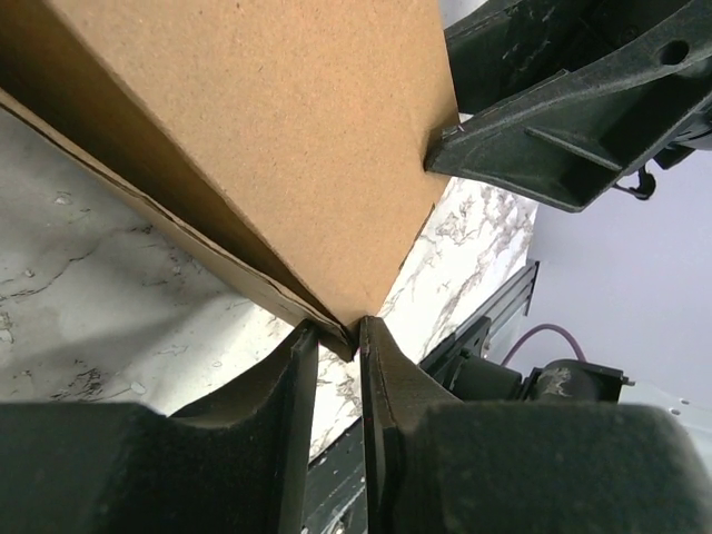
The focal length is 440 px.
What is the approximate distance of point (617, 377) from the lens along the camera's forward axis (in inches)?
14.10

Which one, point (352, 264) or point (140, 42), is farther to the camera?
point (352, 264)

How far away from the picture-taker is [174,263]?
0.14 m

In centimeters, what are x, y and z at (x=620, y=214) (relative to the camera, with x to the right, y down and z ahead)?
(34.4, -7.8, 57.2)

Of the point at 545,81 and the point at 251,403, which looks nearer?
the point at 251,403

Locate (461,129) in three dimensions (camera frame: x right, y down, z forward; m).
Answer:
(0.033, -0.047, 0.144)

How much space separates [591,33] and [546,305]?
0.55m

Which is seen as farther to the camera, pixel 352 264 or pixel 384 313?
pixel 384 313

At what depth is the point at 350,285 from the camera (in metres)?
0.13

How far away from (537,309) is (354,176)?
0.63m

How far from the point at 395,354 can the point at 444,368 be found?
1.002 ft

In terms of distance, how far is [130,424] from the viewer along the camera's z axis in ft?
0.11

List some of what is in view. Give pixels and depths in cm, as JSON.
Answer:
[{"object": "box", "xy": [278, 134], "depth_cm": 8.7}]

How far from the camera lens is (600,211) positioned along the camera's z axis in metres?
0.58

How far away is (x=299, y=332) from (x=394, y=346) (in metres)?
0.03

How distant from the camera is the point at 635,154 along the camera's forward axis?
16.1cm

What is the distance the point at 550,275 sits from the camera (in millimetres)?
647

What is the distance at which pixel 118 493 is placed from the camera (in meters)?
0.03
